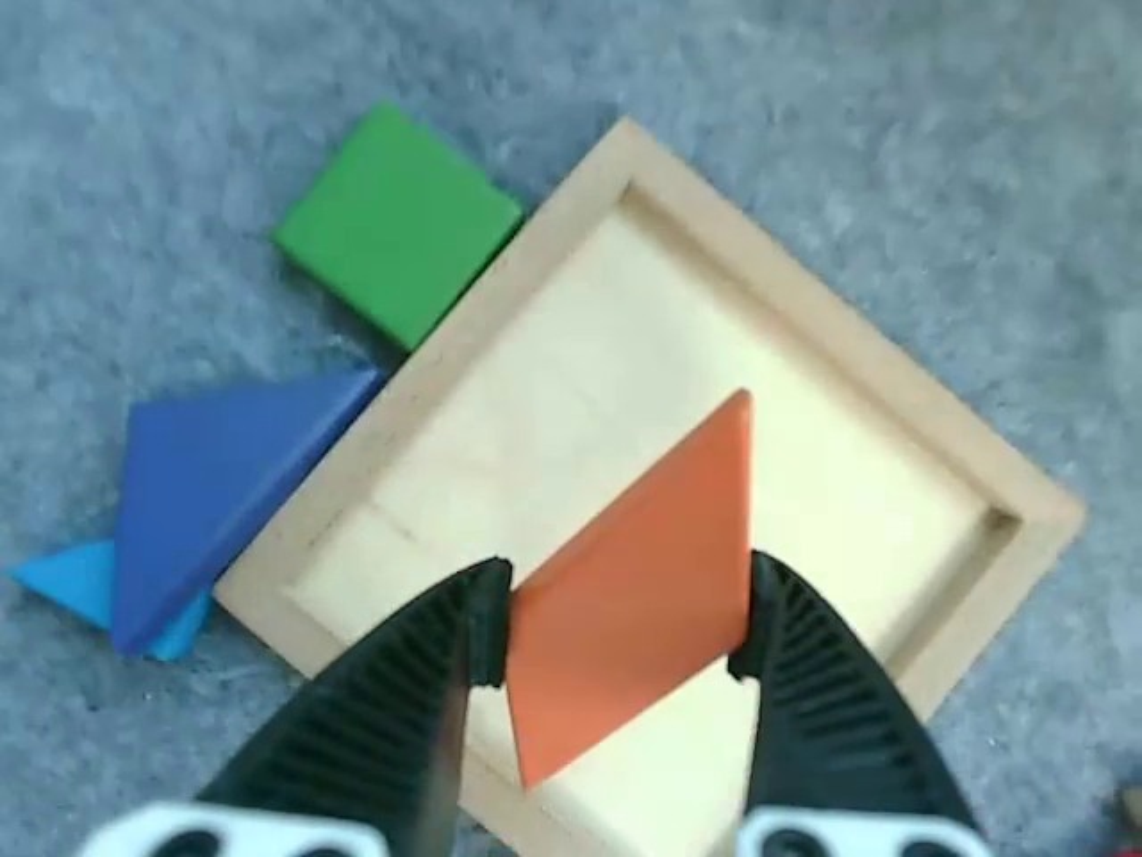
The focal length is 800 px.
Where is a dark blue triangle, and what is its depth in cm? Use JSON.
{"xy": [216, 459], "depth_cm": 14.6}
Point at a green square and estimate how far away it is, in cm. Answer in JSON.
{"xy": [402, 222], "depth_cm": 15.5}
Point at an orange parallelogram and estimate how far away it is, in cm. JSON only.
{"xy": [636, 606], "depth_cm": 11.4}
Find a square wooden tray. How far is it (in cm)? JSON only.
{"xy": [639, 302], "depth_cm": 16.4}
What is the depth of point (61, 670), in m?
0.15
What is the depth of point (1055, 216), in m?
0.17
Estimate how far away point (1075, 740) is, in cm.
16.7
